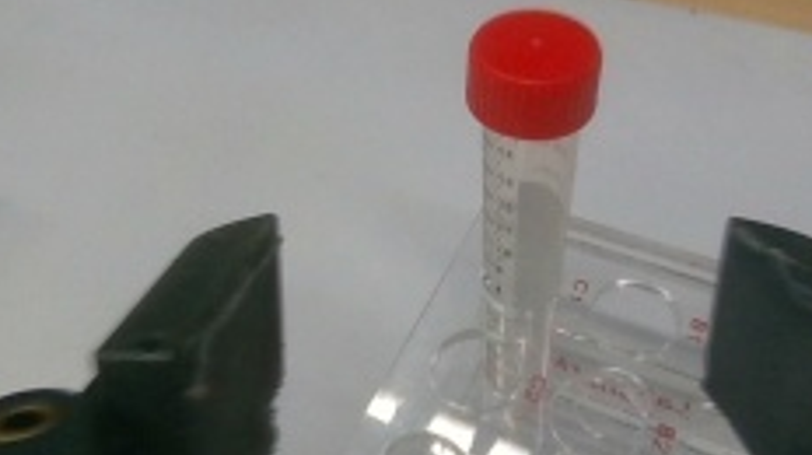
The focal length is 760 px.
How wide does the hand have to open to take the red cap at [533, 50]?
Around 2 centimeters.
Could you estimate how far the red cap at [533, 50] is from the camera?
Around 12 centimeters.
